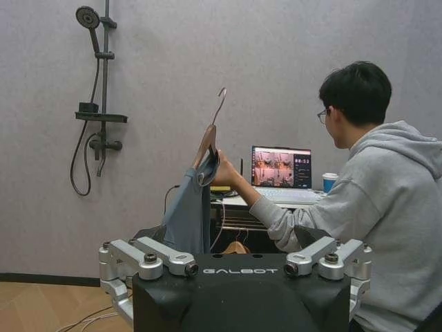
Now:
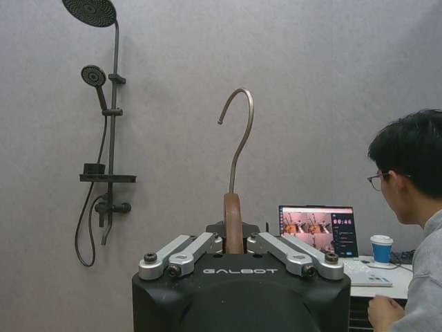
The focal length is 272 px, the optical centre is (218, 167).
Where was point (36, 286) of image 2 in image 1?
[35, 212]
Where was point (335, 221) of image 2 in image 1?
[296, 160]
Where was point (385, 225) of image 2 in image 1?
[334, 166]
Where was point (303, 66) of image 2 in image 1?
[281, 25]
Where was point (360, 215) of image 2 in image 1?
[316, 157]
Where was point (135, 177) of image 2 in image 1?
[126, 117]
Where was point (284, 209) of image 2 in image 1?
[256, 149]
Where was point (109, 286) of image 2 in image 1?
[103, 212]
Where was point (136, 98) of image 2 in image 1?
[127, 43]
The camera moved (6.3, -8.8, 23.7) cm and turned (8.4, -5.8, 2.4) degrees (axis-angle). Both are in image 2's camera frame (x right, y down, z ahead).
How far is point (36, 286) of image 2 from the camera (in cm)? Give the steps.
In image 1: (35, 212)
Lens distortion: small
Corrected for the turn = (35, 212) rotated by (-8.4, 5.8, -2.4) degrees = (70, 257)
Shift in x = 70 - 36 = 34 px
Pixels from centre = 70 - 218 = -148 px
Depth = (focal length * move right - pixels from centre * move ahead) / shift = (272 * 6.3 - (-148) * 23.7) / 34 = (1713.6 - (-3507.6)) / 34 = 5221.2 / 34 = 153.6 cm
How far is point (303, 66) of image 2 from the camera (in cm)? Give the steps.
In image 1: (281, 25)
Lens distortion: small
Corrected for the turn = (281, 25) rotated by (-8.4, 5.8, -2.4) degrees = (301, 67)
Shift in x = 301 - 303 = -2 px, too small to triangulate
Depth by eye: about 145.6 cm
